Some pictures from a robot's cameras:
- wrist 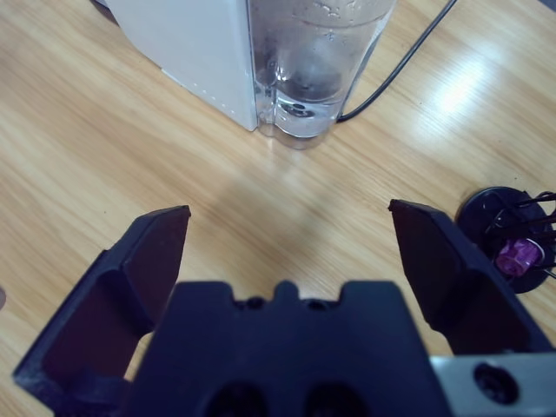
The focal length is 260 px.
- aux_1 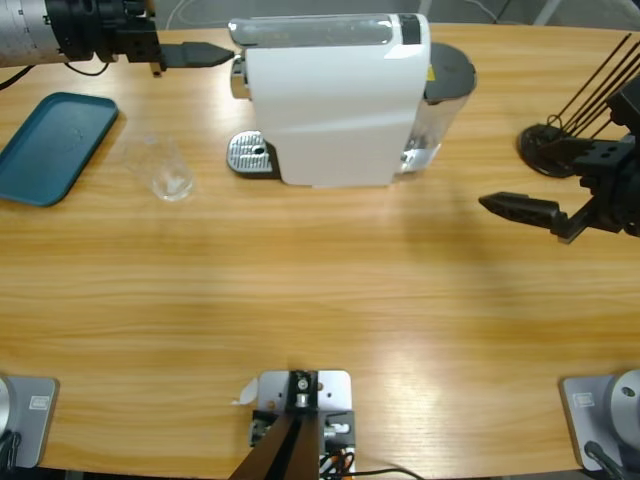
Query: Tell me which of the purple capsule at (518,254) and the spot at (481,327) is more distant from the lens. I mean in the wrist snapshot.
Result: purple capsule at (518,254)
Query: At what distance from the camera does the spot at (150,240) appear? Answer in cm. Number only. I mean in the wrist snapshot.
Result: 8.5
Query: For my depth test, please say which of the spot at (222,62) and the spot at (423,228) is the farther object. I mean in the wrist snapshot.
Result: spot at (222,62)
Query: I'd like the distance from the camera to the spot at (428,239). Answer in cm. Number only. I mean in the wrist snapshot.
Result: 9.0
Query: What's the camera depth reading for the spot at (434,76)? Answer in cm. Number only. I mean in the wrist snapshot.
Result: 30.4
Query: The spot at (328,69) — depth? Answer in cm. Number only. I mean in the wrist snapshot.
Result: 16.8
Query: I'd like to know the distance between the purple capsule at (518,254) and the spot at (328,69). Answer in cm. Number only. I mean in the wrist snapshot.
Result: 22.7
